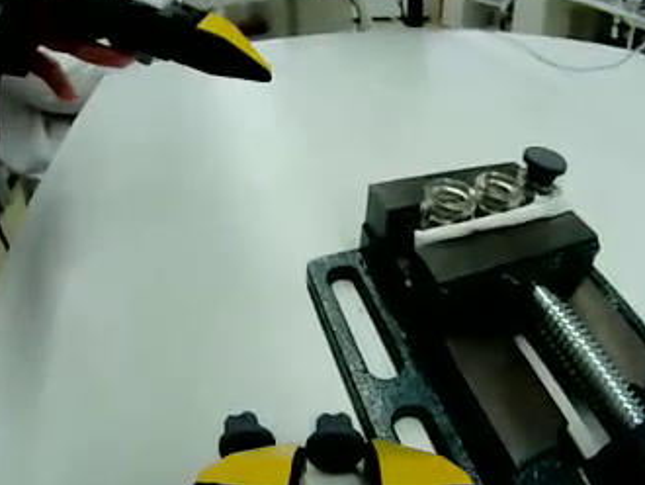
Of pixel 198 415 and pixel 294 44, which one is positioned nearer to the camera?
pixel 198 415

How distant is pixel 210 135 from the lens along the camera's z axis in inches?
12.35

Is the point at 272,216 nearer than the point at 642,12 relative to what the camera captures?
Yes

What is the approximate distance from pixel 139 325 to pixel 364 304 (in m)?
0.099

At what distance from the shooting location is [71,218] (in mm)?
238

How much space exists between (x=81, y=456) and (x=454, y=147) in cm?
28.7

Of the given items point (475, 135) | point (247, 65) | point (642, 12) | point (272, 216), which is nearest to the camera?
point (247, 65)

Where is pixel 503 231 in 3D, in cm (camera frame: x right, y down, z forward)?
(6.6, -0.4, 14.1)

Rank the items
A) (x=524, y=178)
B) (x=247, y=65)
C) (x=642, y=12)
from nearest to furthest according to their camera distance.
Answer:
1. (x=524, y=178)
2. (x=247, y=65)
3. (x=642, y=12)

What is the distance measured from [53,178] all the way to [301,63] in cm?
30.8

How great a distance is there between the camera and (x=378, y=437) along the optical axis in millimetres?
123

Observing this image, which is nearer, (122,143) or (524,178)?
(524,178)

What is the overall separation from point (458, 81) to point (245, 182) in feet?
0.917

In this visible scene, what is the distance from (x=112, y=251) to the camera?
209mm

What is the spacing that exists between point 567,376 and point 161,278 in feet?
0.587

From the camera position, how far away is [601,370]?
103 millimetres

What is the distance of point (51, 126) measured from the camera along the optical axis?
666 mm

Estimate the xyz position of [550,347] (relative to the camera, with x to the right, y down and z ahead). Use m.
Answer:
(0.077, 0.035, 0.121)

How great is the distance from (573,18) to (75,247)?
4097 mm

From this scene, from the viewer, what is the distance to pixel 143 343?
0.161 metres

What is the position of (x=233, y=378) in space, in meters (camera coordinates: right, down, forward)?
(-0.034, 0.051, 0.148)

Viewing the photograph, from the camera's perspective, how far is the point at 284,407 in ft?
0.455

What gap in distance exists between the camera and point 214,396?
0.142 m
